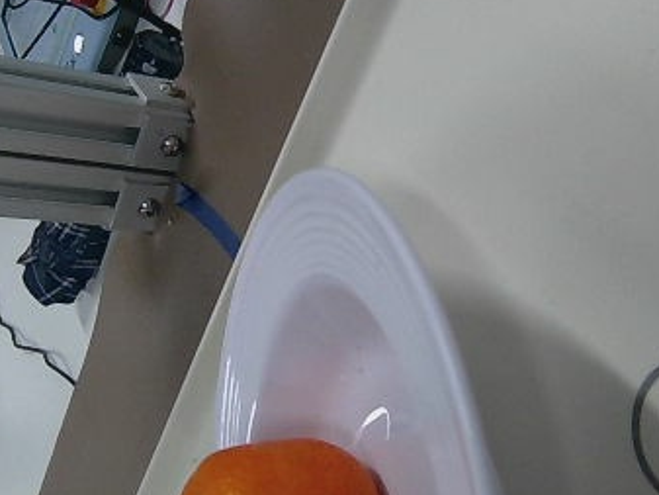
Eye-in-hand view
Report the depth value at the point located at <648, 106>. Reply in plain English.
The point located at <648, 106> sits about 22.5 cm away.
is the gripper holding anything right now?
can't tell, no gripper is visible
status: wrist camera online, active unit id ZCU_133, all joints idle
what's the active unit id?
ZCU_133
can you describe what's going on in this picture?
a white dish sits near the edge of a pale tabletop, with a bright orange, rounded fruit-like item partly in view at the bottom. on the left there's a silver metal frame with bolts, and past the table edge you can see some cables and dark checked fabric.
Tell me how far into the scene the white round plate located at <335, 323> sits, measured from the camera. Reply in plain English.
About 24.6 cm from the camera.
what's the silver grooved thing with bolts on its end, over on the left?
it looks like part of a metal frame, probably an aluminum beam.
